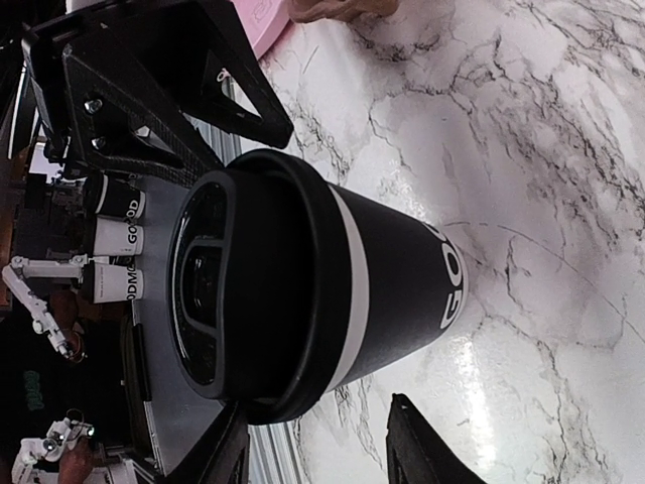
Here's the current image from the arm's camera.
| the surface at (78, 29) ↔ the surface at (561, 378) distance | 25 centimeters |
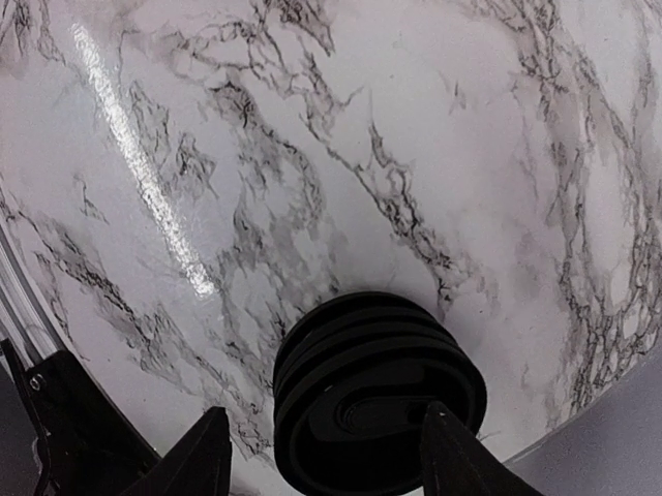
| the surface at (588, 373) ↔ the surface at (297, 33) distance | 29 centimeters |
